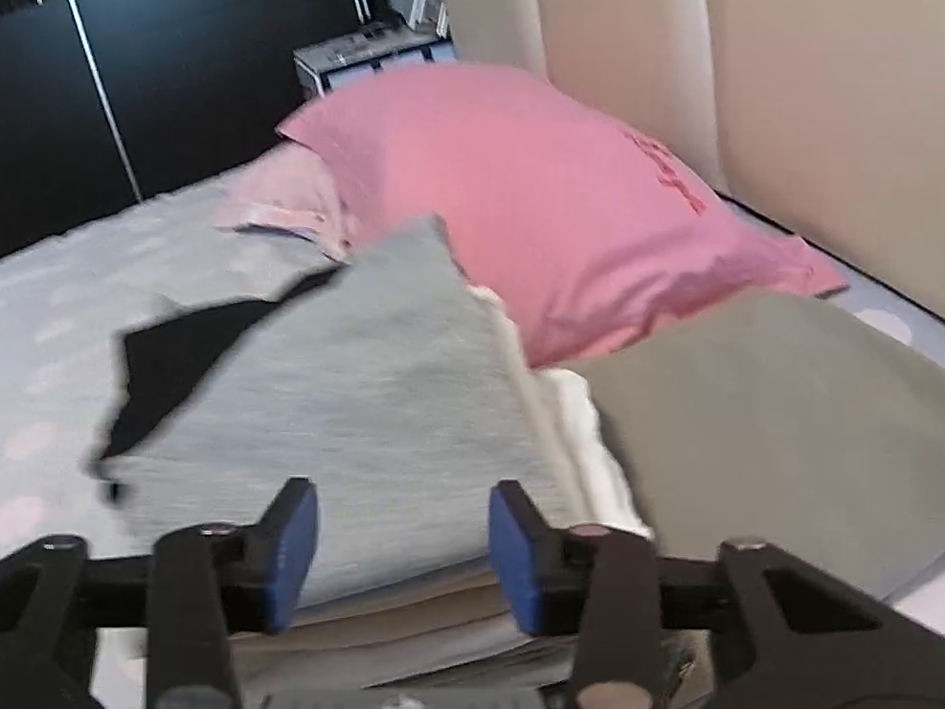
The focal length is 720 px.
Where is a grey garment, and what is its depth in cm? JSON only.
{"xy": [378, 387], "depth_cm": 31.0}
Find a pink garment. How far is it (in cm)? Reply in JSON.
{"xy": [287, 188], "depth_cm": 106.1}
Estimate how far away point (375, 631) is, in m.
0.26
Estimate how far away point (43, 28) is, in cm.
191.7
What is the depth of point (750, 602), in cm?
7.1
